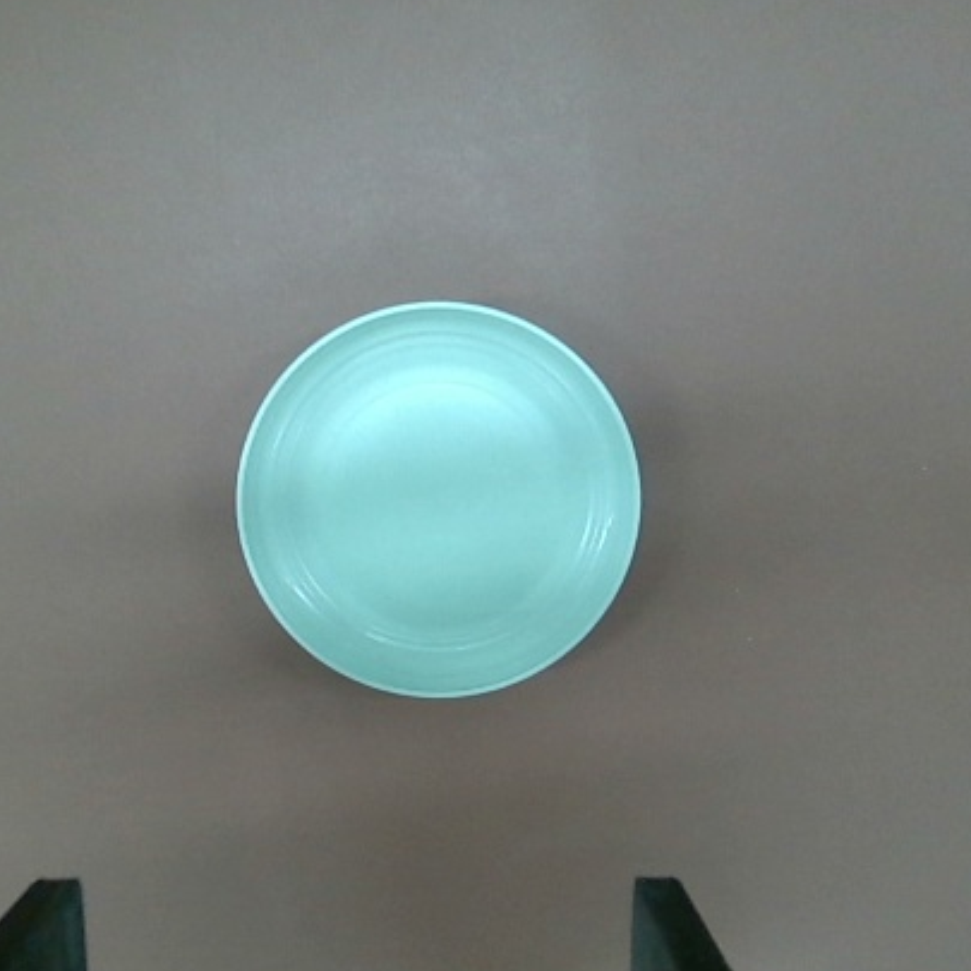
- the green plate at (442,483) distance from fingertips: 323 millimetres.
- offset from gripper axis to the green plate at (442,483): 21 millimetres to the right; 67 millimetres up.
